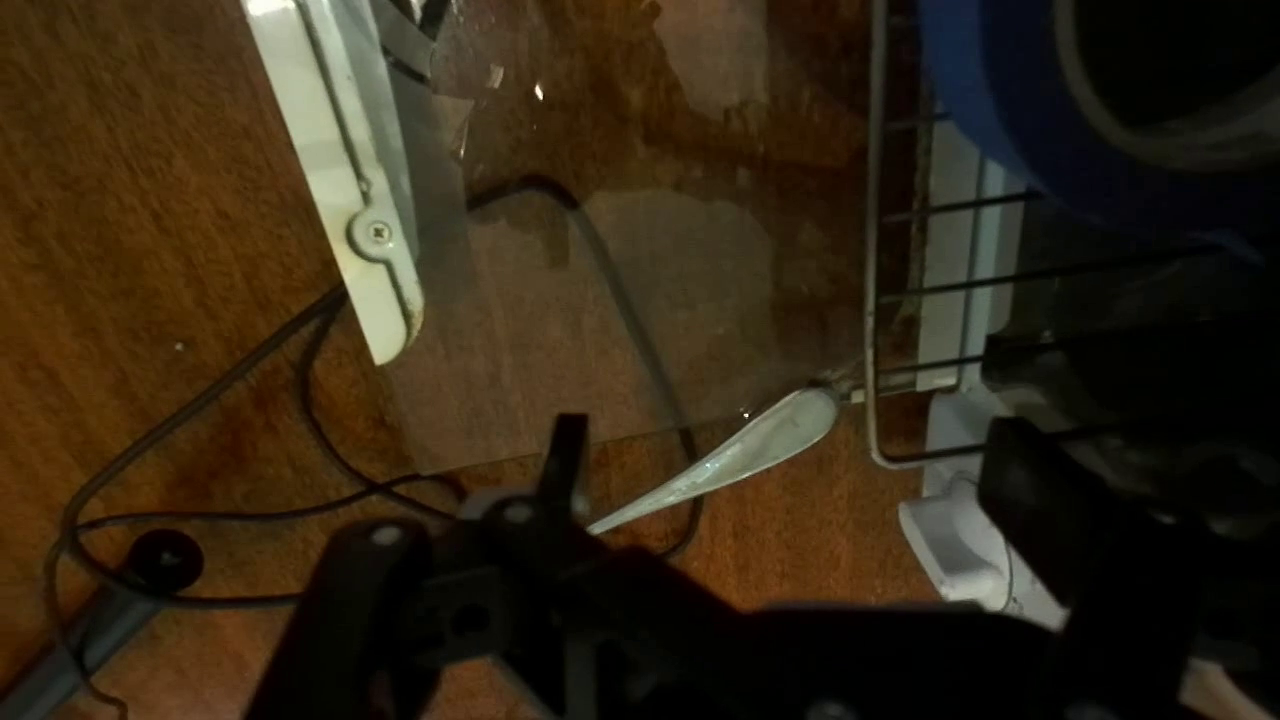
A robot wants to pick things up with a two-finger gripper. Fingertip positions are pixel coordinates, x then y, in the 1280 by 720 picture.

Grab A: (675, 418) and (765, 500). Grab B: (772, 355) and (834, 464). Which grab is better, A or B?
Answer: A

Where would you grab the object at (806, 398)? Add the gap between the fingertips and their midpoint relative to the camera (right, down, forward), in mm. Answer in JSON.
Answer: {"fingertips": [[695, 424], [747, 490]], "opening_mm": 39, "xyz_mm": [30, 36, 281]}

